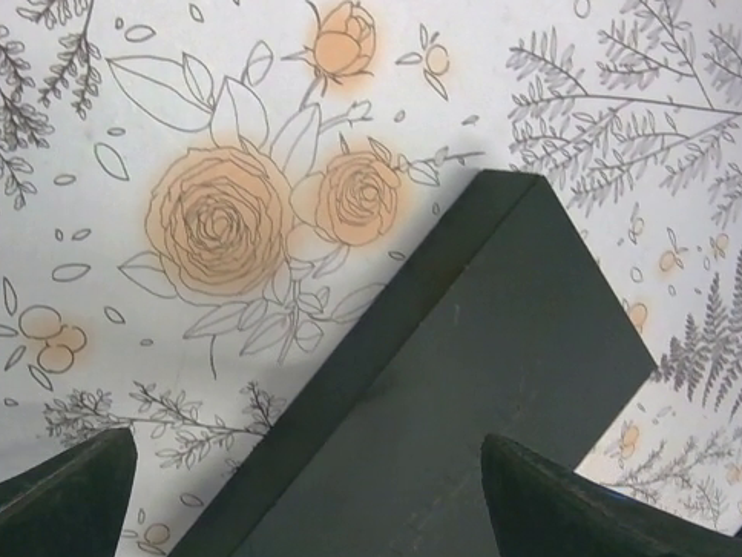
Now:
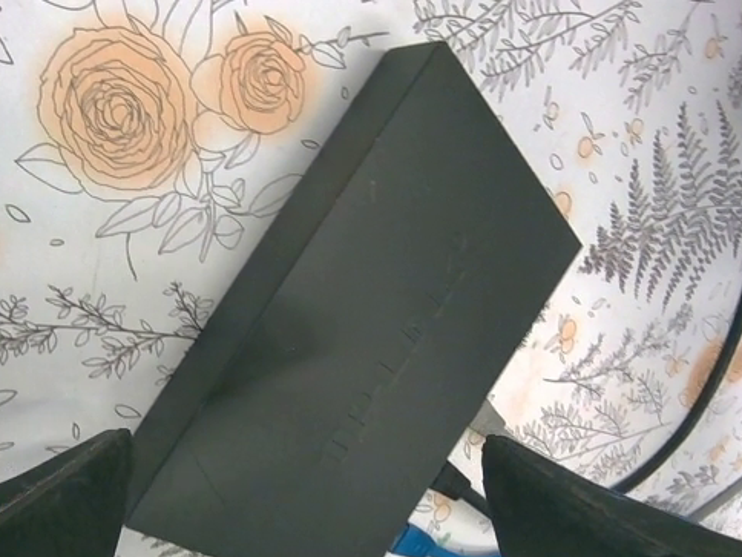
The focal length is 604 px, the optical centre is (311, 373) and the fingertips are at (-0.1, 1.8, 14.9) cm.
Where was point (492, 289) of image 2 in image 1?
[563, 406]
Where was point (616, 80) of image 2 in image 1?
[705, 197]
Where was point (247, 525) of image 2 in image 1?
out of view
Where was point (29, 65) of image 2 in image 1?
[143, 181]
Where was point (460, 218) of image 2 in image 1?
[538, 339]
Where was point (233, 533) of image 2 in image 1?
out of view
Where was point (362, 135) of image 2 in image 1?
[451, 258]
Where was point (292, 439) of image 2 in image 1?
[348, 543]
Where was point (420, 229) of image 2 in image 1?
[498, 349]
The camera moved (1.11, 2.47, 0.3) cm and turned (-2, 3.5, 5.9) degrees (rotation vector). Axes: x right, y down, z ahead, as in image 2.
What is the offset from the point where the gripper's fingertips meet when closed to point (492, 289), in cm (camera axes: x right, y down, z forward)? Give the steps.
In image 1: (563, 406)
Lens distortion: small
Without the rotation = (563, 406) rotated by (2, -3.5, -5.9) degrees = (522, 361)
Disparity in y = 361 - 289 = 72 px
Pixels from centre = 361 - 373 = -12 px
Depth = (focal length * move down - pixels from centre * move ahead) / disparity = (604 * 2.47 - (-12) * 0.3) / 72 = (1491.88 - (-3.6)) / 72 = 1495.48 / 72 = 20.8 cm
Right of the camera = (x - centre x) * depth / focal length = (492 - 311) * 20.8 / 604 = 6.2 cm
Down from the camera = (y - centre y) * depth / focal length = (289 - 373) * 20.8 / 604 = -2.9 cm
Offset = (right, down, depth) - fingertips = (6.2, -2.9, 20.8) - (-0.1, 1.8, 14.9) = (6.3, -4.7, 5.9) cm
Between the fingers? no
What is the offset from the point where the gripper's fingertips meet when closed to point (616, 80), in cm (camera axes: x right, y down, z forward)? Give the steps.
In image 1: (705, 197)
Lens distortion: small
Without the rotation = (705, 197) rotated by (2, -3.5, -5.9) degrees = (638, 144)
Disparity in y = 144 - 80 = 64 px
Pixels from centre = 144 - 373 = -229 px
Depth = (focal length * move down - pixels from centre * move ahead) / disparity = (604 * 2.47 - (-229) * 0.3) / 64 = (1491.88 - (-68.7)) / 64 = 1560.58 / 64 = 24.4 cm
Right of the camera: about 12.5 cm
Down from the camera: about -12.0 cm
Offset = (right, down, depth) - fingertips = (12.5, -12.0, 24.4) - (-0.1, 1.8, 14.9) = (12.6, -13.8, 9.5) cm
Between the fingers? no
